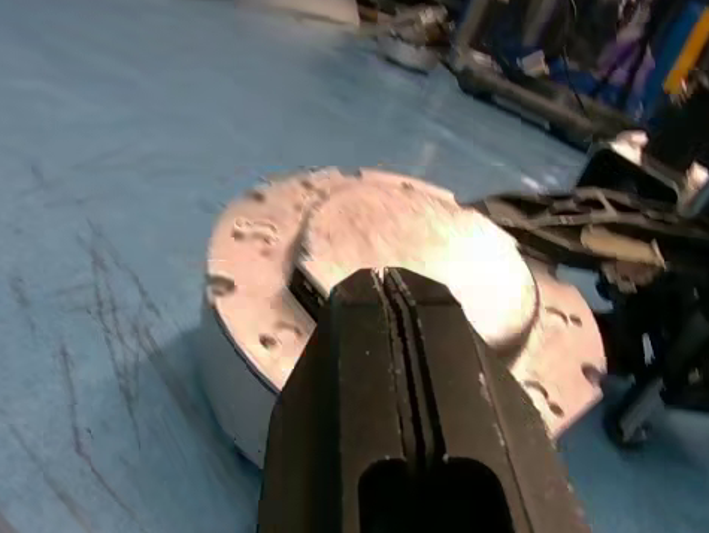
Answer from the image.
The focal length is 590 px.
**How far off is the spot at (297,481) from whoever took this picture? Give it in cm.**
6.1 cm.

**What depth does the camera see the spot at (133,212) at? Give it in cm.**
19.7 cm.

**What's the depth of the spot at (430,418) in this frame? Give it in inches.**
2.6 in.

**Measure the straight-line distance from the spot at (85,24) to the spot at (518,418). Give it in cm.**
39.8 cm.

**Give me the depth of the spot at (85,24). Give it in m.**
0.368 m.

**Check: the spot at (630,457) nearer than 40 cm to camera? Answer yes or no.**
Yes.

